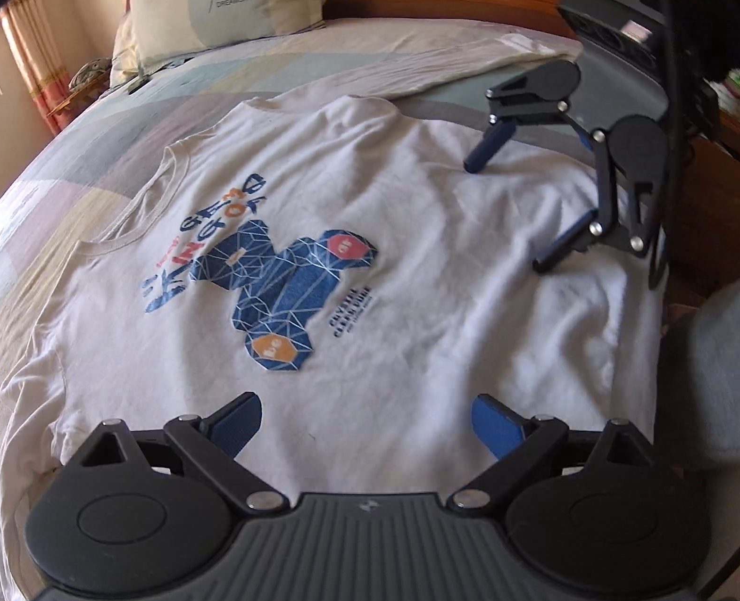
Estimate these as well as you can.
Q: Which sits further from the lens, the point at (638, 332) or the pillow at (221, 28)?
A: the pillow at (221, 28)
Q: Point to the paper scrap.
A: can't see any paper scrap
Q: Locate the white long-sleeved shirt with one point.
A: (419, 232)
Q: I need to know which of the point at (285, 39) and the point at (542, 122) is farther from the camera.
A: the point at (285, 39)
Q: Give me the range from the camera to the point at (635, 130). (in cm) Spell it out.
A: fifteen centimetres
